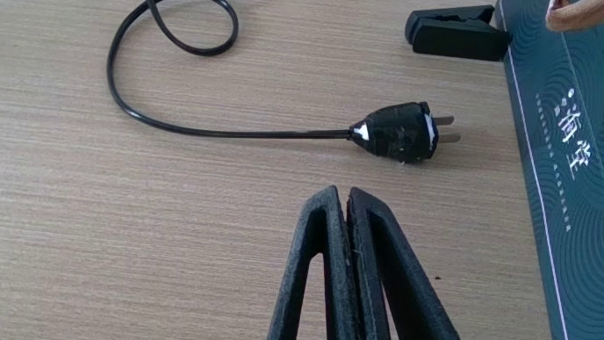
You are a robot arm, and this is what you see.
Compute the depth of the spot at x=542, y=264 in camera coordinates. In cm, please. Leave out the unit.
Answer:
23.2
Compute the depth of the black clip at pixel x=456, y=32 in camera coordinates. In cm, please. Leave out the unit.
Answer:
28.3
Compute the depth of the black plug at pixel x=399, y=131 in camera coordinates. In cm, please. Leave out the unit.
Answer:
24.5
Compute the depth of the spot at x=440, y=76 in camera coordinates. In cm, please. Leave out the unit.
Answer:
28.5
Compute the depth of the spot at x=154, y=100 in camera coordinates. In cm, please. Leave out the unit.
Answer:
27.0
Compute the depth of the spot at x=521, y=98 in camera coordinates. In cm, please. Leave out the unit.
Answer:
26.8
